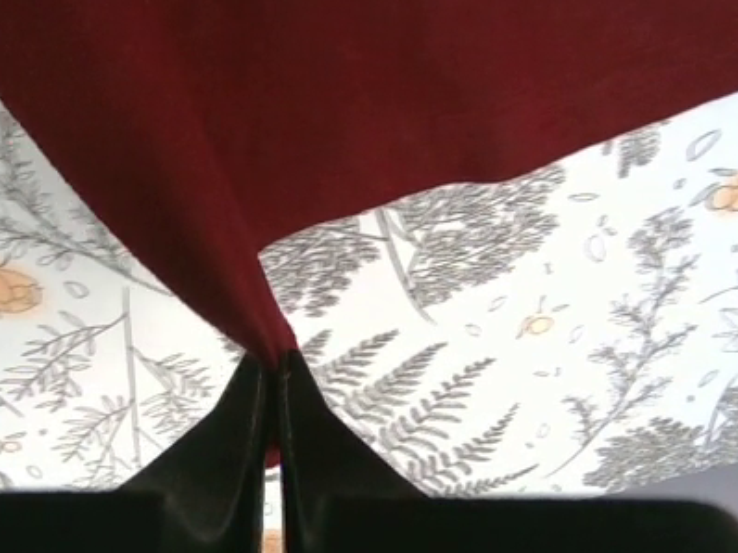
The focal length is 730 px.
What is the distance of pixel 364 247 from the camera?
0.203 metres

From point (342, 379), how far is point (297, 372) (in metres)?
0.113

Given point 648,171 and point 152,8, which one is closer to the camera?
point 152,8

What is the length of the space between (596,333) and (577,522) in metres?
0.219

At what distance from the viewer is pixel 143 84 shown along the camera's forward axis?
146 millimetres

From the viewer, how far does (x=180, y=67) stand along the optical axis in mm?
151

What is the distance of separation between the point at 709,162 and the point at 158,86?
5.72 inches

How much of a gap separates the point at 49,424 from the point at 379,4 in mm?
170

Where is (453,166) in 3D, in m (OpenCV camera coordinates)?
(0.021, -0.028, 0.187)

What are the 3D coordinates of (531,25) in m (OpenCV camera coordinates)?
(0.035, -0.055, 0.163)

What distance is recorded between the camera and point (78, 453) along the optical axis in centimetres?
24.4

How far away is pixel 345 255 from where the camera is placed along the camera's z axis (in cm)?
20.4

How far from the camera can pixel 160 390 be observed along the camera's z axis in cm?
22.9

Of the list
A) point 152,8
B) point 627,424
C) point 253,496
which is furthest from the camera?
point 627,424

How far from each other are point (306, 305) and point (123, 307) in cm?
5.3

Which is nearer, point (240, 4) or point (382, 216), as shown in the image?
point (240, 4)

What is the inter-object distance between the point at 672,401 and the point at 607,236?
0.094 metres

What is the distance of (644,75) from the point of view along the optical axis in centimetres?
17.8

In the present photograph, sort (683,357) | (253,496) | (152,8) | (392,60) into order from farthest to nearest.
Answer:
1. (683,357)
2. (392,60)
3. (152,8)
4. (253,496)

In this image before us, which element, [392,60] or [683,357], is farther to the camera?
[683,357]

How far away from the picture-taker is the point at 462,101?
17.3 centimetres

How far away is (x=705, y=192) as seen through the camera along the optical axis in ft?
0.693

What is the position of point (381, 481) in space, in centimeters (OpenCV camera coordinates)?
(0.1, 2.3, 8.3)
